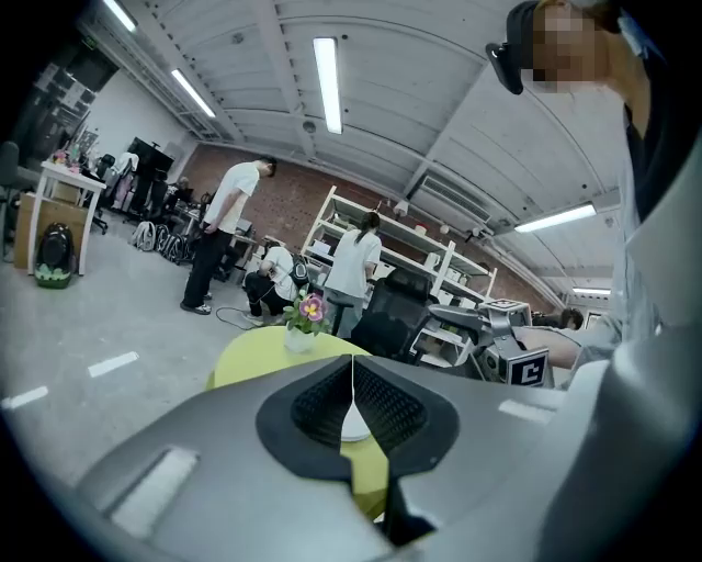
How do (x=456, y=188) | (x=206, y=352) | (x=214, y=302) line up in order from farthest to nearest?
1. (x=456, y=188)
2. (x=214, y=302)
3. (x=206, y=352)

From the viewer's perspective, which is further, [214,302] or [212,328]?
[214,302]

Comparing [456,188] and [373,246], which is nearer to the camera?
[373,246]

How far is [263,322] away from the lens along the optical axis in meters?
1.585

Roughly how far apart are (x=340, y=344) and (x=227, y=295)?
6.537ft

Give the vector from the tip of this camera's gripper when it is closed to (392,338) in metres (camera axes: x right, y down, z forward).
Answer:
(0.264, 0.379, 0.989)

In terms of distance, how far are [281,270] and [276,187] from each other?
2223mm

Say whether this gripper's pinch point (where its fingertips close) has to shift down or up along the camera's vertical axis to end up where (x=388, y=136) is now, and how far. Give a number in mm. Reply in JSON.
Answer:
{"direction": "up", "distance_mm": 1978}

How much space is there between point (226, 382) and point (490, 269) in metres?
4.160

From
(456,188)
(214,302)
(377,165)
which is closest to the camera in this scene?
(214,302)

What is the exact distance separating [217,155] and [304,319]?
480.2cm

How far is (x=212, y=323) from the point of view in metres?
1.178

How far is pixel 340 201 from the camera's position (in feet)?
7.303

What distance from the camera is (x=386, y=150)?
2136 millimetres

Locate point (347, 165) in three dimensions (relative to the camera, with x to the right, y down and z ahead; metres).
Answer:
(-0.115, -2.157, 2.833)

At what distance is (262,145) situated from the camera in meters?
2.687

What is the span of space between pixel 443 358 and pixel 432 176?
10.085 feet

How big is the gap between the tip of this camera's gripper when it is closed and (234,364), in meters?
0.287

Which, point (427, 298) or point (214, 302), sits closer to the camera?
point (427, 298)

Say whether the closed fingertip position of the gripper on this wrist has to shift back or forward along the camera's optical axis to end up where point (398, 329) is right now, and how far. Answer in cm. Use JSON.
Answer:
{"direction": "forward", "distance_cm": 99.3}

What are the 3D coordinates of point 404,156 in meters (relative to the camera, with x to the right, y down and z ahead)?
(0.766, -1.813, 2.103)

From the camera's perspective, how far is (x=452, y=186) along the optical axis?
214.8 centimetres

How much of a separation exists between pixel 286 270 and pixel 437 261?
2003mm

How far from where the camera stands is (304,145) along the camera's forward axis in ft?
7.920

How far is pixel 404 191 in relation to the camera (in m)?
2.703

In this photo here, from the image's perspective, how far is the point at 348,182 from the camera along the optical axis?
2829 mm

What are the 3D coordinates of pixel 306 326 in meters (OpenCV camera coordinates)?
(-0.107, 0.115, 0.365)
